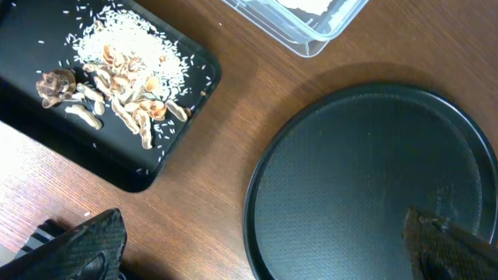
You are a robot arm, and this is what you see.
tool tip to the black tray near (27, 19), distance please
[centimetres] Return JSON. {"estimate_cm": 39.1}
